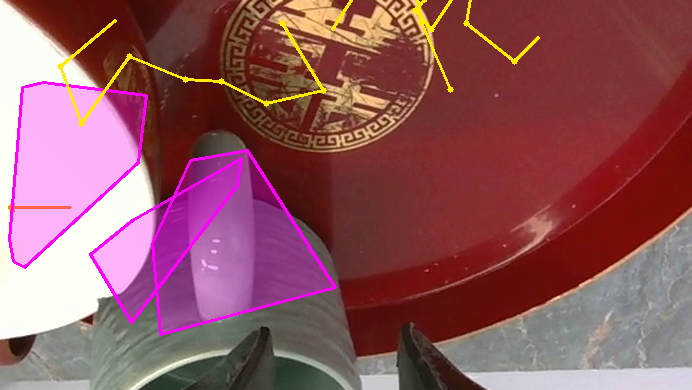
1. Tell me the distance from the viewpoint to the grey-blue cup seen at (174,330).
It's roughly 0.184 m from the lens.
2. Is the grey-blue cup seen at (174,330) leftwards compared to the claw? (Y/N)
Y.
